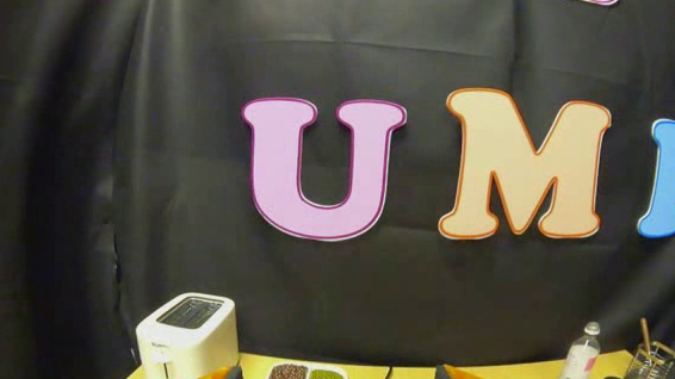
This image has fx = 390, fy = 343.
- pixel (206, 137) distance to camera (m): 0.688
- farthest of pixel (607, 248) and pixel (37, 63): pixel (607, 248)
- Euclidean pixel (153, 273)–pixel (37, 63) (m): 0.522
- distance from camera to pixel (265, 377) (m): 0.617
- pixel (153, 273) depth (m): 0.706
- spatial distance pixel (206, 137) to pixel (602, 125) (m): 0.783
